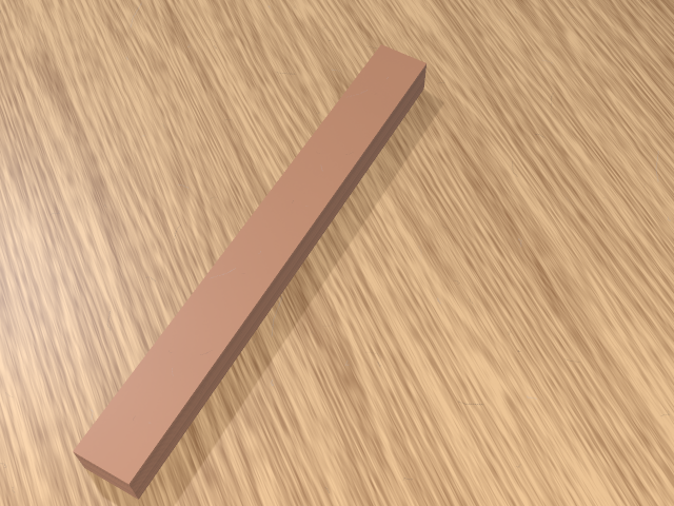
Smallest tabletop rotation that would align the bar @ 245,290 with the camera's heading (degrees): 30
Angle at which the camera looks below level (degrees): 58
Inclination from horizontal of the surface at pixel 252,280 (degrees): 0
